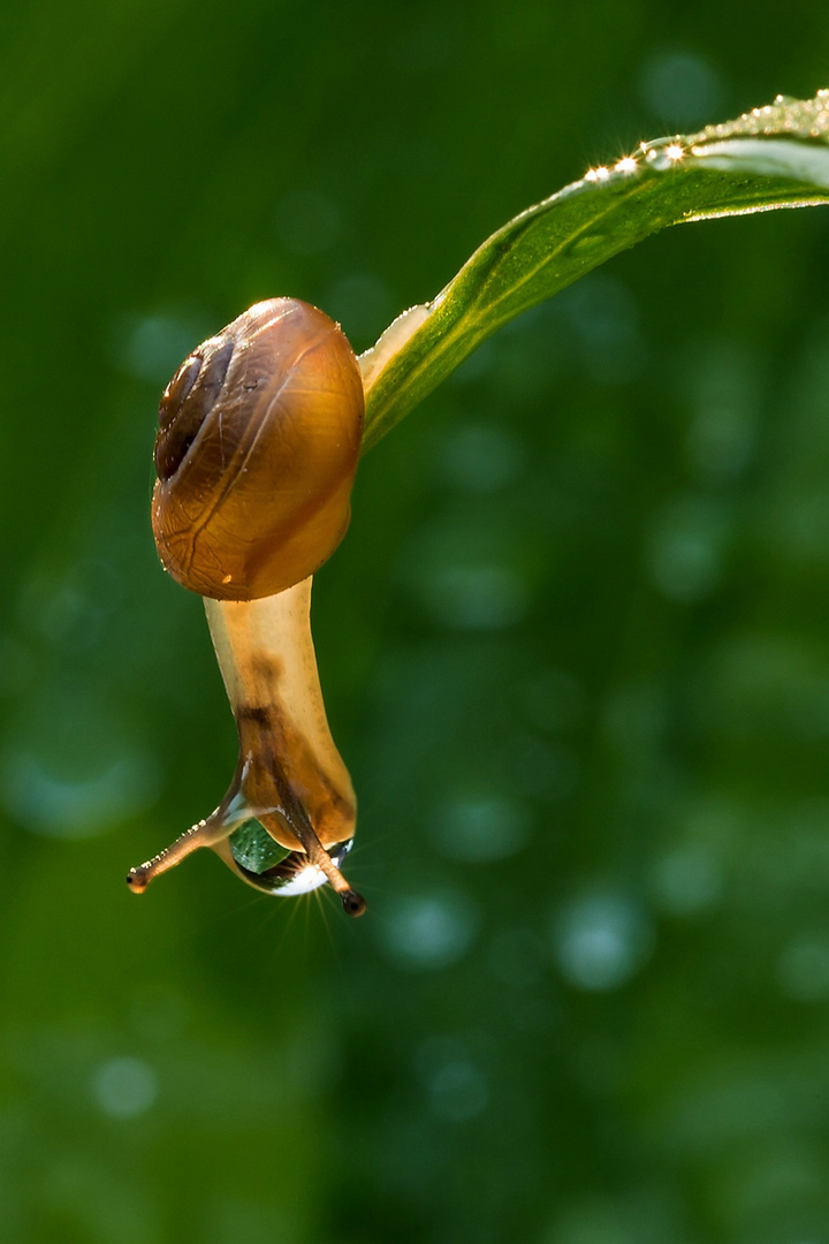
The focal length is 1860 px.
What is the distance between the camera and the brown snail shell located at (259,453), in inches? 2.4 inches.
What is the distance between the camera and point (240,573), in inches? 2.5 inches.
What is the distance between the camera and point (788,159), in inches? 1.8 inches.
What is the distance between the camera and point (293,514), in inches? 2.4 inches.
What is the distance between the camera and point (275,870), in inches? 2.8 inches.
